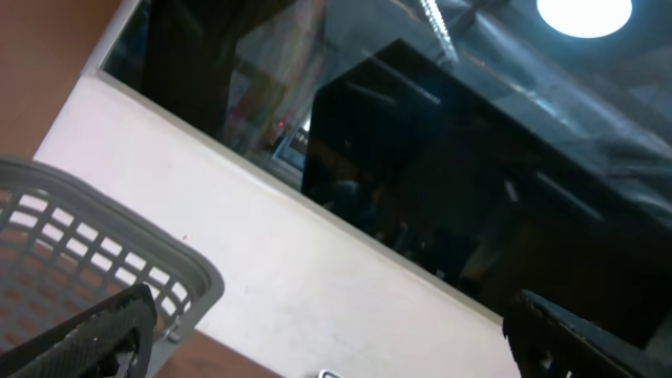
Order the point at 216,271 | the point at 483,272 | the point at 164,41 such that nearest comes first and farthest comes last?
the point at 216,271 → the point at 164,41 → the point at 483,272

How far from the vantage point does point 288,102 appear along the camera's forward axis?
2.494 feet

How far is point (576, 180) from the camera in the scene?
85.3 centimetres

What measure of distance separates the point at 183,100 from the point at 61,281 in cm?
43.7

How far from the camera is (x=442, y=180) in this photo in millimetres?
815

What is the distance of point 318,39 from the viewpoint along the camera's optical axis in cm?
75.2

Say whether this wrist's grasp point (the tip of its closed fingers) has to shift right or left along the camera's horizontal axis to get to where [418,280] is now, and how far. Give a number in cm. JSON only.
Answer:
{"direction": "right", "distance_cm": 18.5}

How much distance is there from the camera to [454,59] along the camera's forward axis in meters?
0.785

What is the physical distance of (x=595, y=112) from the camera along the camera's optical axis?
831mm

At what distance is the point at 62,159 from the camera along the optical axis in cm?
69.5

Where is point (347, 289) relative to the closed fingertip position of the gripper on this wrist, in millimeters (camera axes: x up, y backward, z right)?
(-190, -672, 20)

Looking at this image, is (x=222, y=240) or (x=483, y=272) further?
(x=483, y=272)

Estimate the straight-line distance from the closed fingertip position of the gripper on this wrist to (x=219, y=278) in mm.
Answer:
361

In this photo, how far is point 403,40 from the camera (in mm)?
769

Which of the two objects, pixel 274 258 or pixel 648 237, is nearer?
pixel 274 258

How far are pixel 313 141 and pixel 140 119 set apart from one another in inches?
14.34

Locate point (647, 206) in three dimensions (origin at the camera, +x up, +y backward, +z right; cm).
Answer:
(-4.3, -87.9, 80.5)

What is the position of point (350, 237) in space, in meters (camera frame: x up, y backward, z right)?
(-0.107, -0.761, 0.026)

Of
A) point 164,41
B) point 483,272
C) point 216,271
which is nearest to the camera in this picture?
point 216,271

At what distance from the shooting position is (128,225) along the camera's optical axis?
42.2 cm

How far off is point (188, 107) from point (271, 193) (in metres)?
0.262

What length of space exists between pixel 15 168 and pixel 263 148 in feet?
1.418

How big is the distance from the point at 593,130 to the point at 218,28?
92.0 cm

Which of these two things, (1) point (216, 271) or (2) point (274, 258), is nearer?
(1) point (216, 271)

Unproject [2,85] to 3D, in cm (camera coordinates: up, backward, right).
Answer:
(16.5, -53.5, -53.1)

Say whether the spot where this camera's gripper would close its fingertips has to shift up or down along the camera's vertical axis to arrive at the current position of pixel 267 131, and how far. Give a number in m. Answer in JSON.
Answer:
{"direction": "up", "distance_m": 0.163}

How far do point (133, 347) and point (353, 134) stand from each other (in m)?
0.727
